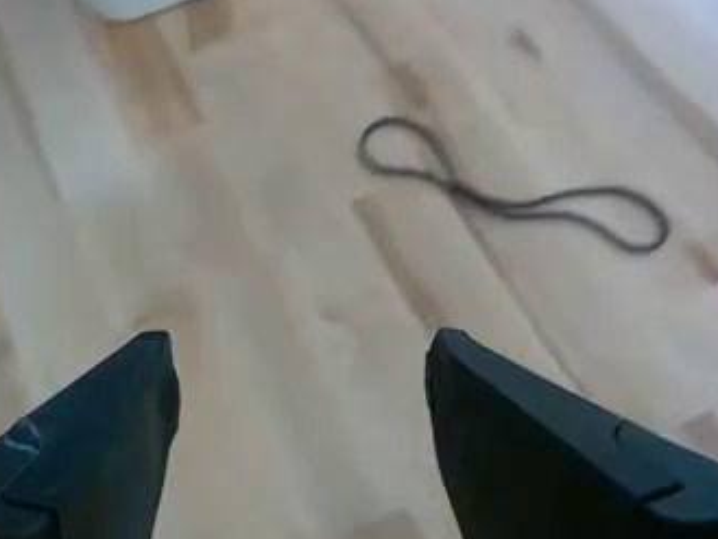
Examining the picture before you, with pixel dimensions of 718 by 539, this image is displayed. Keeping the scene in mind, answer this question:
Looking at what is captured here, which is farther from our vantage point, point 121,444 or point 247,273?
point 247,273

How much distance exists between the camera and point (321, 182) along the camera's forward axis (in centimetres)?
35.9

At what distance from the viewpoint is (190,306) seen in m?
0.330

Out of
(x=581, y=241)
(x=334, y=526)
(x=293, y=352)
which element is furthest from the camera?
(x=581, y=241)

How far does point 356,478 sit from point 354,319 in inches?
2.77

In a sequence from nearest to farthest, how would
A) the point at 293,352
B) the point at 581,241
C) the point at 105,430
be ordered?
the point at 105,430, the point at 293,352, the point at 581,241

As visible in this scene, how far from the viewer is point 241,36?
396mm

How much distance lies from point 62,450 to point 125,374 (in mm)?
20

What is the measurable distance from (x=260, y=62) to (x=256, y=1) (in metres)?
0.046

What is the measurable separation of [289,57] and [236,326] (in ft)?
0.518

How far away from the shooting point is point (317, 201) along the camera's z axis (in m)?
0.354

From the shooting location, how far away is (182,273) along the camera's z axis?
0.337 m

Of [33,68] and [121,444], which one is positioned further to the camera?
[33,68]

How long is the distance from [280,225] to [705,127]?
214 millimetres

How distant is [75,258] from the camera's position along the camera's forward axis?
1.110 ft

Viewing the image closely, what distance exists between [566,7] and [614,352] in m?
0.195

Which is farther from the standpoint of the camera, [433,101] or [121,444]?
[433,101]

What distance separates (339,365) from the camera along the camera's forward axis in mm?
322

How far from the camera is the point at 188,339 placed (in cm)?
32.4

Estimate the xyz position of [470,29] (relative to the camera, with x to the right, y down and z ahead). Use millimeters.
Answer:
(59, -132, 399)

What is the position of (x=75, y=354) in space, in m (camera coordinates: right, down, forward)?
(-0.133, 0.040, 0.319)

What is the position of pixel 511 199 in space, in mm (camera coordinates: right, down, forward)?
(71, -34, 357)

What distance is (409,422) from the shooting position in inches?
12.31
